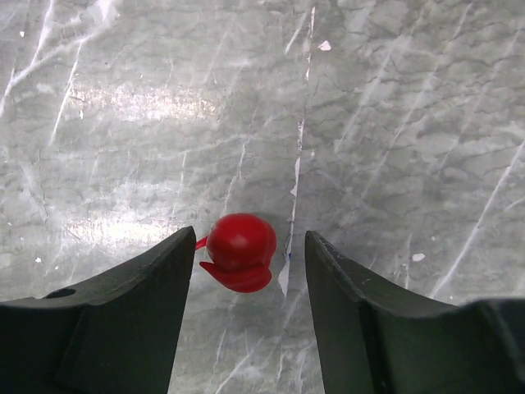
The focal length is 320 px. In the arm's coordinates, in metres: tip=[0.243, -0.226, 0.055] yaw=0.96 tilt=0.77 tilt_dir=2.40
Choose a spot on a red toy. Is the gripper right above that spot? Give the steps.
Red toy: at (241, 241)
Spot straight below the gripper: (248, 237)
Error right in the image ≈ -0.003 m
Error up in the image ≈ -0.002 m
Image right, in the arm's axes = (cos(yaw), sin(yaw)) = (cos(0.96), sin(0.96)) = (0.574, 0.819)
Image up, in the arm's axes = (-sin(yaw), cos(yaw)) = (-0.819, 0.574)
Move = error right * image right + error up * image up = -0.003 * (0.574, 0.819) + (-0.002) * (-0.819, 0.574) = (0.000, -0.004) m
New position = tip + move = (0.243, -0.226) + (0.000, -0.004) = (0.243, -0.230) m
Length of the move = sqrt(0.000^2 + (-0.004)^2) = 0.004 m
Lined up (within 0.02 m)? 0.004 < 0.02, so yes
